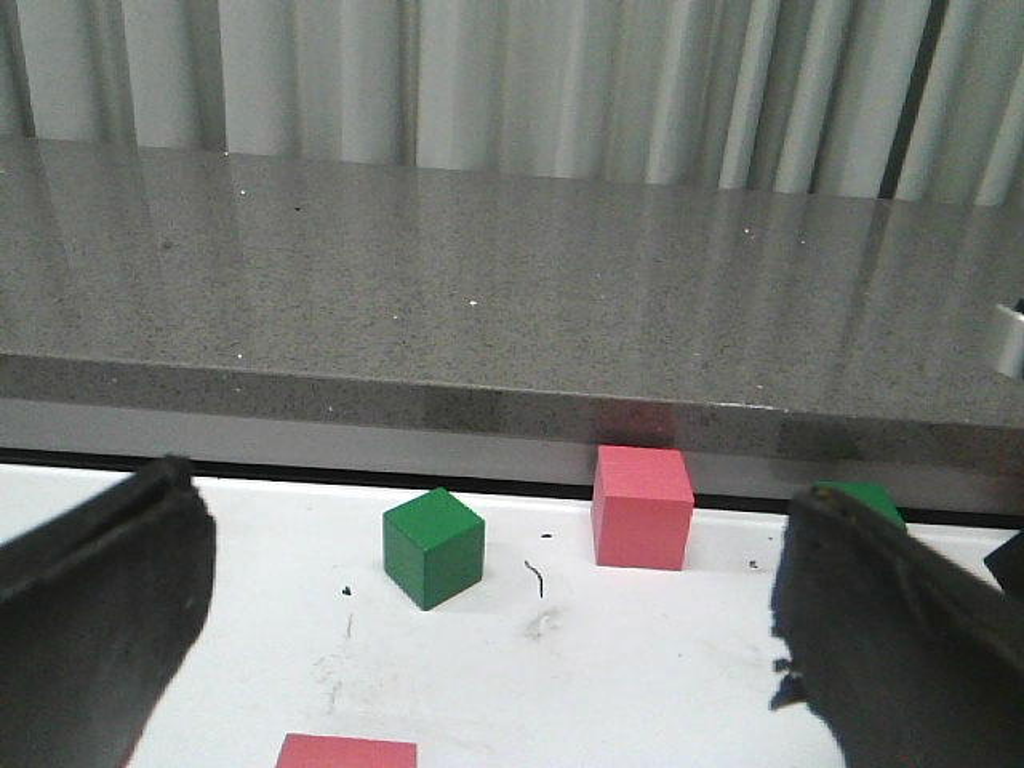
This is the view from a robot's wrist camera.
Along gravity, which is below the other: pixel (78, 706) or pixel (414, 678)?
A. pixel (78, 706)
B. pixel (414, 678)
B. pixel (414, 678)
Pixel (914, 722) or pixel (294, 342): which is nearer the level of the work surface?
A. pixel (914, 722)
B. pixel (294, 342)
B. pixel (294, 342)
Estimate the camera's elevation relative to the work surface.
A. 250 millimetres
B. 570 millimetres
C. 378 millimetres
C. 378 millimetres
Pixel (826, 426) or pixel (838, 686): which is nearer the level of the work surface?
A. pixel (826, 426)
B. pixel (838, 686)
A. pixel (826, 426)
